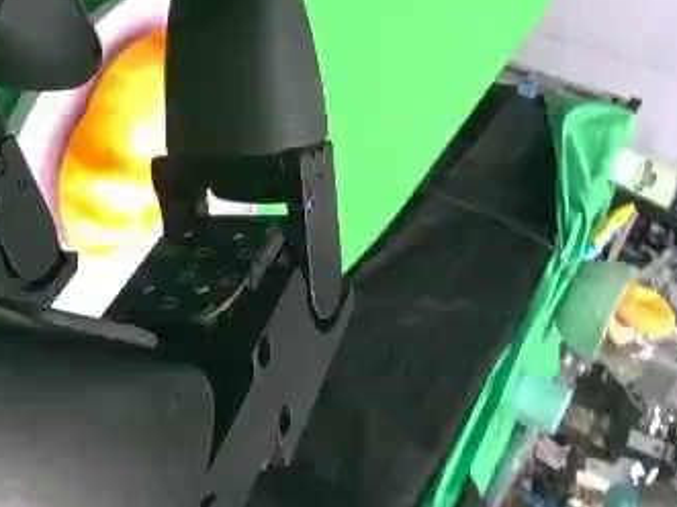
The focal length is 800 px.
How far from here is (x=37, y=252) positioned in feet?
0.422

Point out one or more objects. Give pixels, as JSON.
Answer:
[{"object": "plate", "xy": [37, 144]}]

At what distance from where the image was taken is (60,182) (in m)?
0.296

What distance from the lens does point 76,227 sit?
305mm

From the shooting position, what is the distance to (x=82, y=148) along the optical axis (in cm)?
29.2

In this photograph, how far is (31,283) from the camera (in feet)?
0.421

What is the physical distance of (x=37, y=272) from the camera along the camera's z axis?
0.128 m
